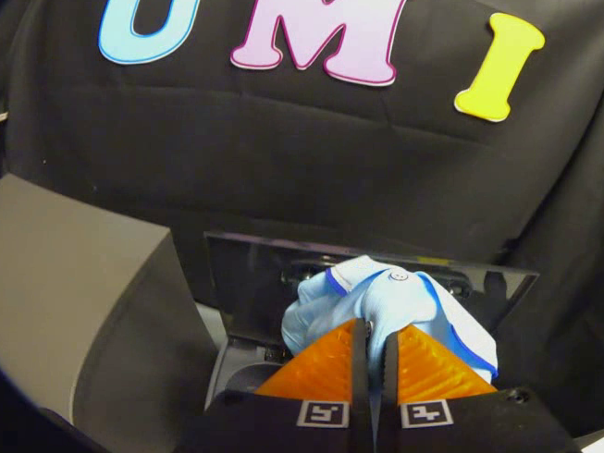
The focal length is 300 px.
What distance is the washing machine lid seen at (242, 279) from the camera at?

31.2 cm

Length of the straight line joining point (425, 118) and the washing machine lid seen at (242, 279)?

54.0 cm

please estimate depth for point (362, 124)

60.9 cm

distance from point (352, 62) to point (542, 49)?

46.4 cm

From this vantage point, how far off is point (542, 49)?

41.2 cm

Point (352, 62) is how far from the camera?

52.5 cm

